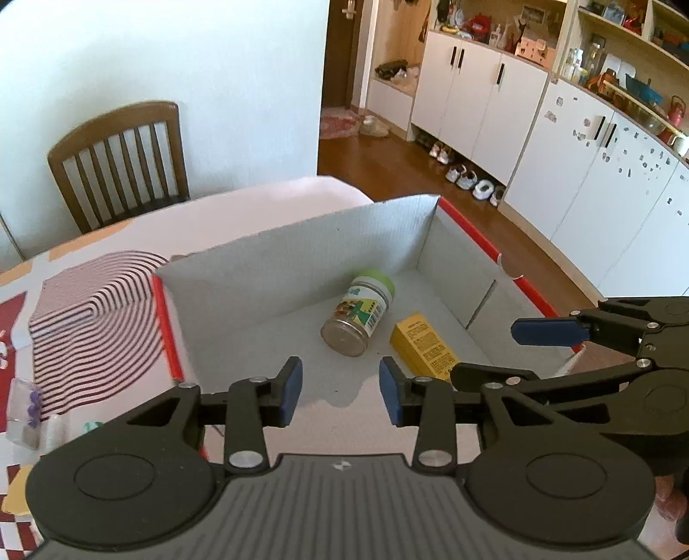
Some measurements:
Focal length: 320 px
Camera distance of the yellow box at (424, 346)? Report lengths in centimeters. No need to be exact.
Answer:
29 cm.
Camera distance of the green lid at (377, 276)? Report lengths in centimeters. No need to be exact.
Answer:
32 cm.
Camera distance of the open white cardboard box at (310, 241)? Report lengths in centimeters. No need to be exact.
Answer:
28 cm.
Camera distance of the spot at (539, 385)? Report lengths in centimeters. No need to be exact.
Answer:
10 cm.
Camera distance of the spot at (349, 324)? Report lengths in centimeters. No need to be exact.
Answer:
28 cm.
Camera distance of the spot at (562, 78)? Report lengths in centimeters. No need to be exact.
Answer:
112 cm.
